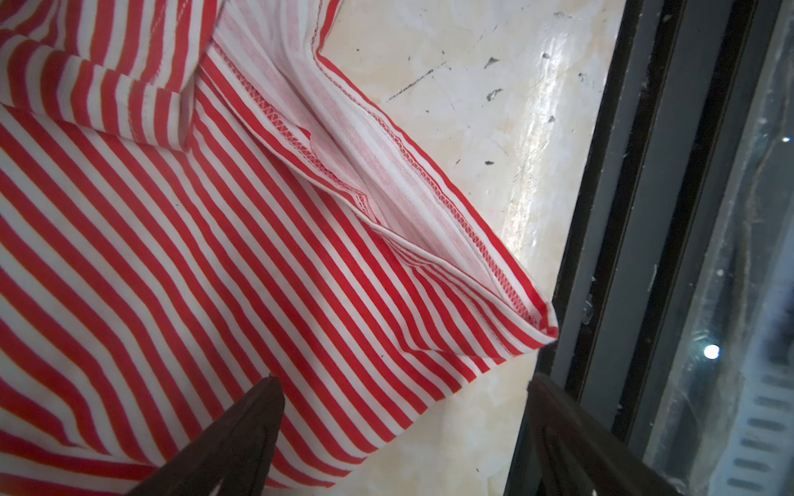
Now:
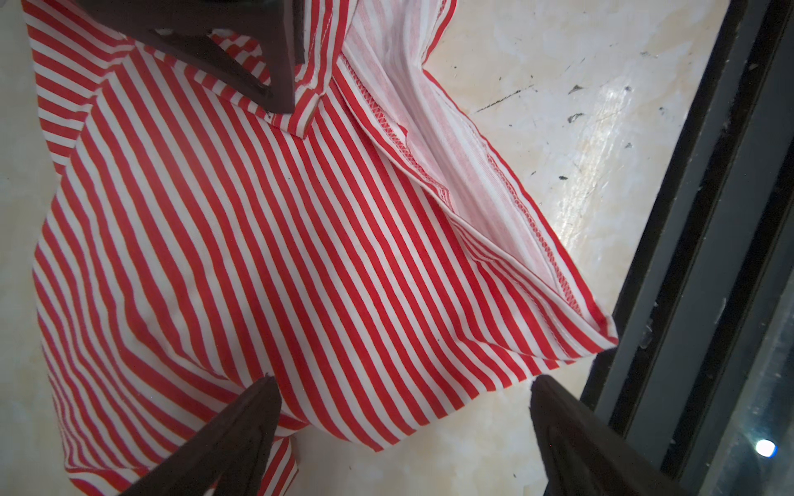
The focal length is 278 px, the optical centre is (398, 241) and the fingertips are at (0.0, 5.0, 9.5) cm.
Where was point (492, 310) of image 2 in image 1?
[432, 316]
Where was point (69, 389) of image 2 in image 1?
out of view
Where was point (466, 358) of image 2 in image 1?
[412, 369]
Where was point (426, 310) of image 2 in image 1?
[364, 327]
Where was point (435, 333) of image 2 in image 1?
[378, 349]
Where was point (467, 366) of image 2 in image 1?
[413, 378]
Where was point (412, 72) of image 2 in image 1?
[296, 66]
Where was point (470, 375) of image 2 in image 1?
[416, 387]
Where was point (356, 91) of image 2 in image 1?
[239, 89]
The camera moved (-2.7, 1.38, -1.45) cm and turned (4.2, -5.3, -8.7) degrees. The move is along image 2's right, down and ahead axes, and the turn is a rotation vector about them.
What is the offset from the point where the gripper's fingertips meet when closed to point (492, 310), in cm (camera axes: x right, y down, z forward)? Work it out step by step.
In image 1: (432, 316)
Lens distortion: small
Corrected for the turn = (432, 316) rotated by (-4.2, 5.3, 8.7) degrees = (446, 346)
Shift in x = 446 - 492 = -46 px
Pixels from centre = 446 - 398 = 48 px
Depth = (focal length * move right - pixels from centre * move ahead) / shift = (278 * (-2.7) - 48 * (-1.45)) / (-46) = (-750.6 - (-69.6)) / (-46) = -681 / (-46) = 14.8 cm
Right of the camera ≈ 5.0 cm
Down from the camera ≈ 3.5 cm
From the fingertips = (right, down, depth) - fingertips = (5.0, 3.5, 14.8) - (0.0, 5.0, 9.5) = (5.0, -1.5, 5.3) cm
Would closing now pinch that exact spot? no
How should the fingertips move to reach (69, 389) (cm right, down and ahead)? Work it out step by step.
In image 1: out of view, so can't triangulate
Depth ≈ 15.8 cm
Right of the camera ≈ -18.8 cm
Down from the camera ≈ 7.9 cm
From the fingertips = (right, down, depth) - fingertips = (-18.8, 7.9, 15.8) - (0.0, 5.0, 9.5) = (-18.8, 2.9, 6.3) cm
Would closing now pinch that exact spot? no
